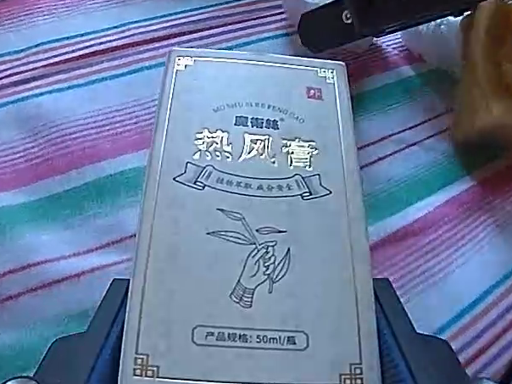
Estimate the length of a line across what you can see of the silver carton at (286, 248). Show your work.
Actual size ≈ 4.9 cm
Edges: (137, 237), (369, 255)
Size in the image = √((369 − 137)² + (255 − 237)²) = 233 px
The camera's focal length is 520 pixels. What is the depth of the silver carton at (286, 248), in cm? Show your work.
Depth = focal length × actual size ÷ size in the image = 520 × 4.9 ÷ 233 = 10.9 cm
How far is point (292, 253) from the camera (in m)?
0.107
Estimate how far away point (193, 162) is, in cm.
12.0
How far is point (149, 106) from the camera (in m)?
0.202
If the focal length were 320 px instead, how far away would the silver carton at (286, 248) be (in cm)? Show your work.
Depth = focal length × actual size ÷ size in the image = 320 × 4.9 ÷ 233 = 6.7 cm
